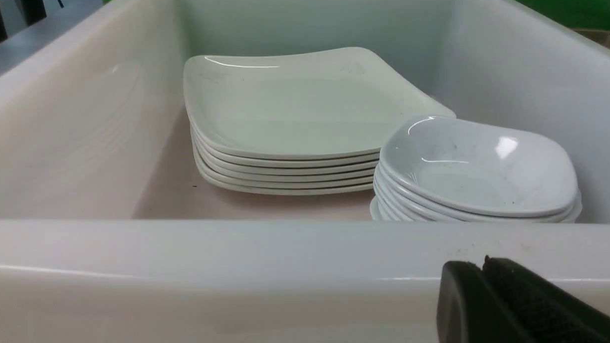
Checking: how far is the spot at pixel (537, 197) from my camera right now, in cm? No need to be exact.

~30 cm

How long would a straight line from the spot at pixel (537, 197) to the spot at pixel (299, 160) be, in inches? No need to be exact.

~7 in

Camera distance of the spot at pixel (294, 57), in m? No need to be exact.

~0.57 m

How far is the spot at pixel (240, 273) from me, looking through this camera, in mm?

~131 mm

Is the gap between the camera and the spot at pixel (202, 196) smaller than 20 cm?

no

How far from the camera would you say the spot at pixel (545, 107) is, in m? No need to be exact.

~0.37 m

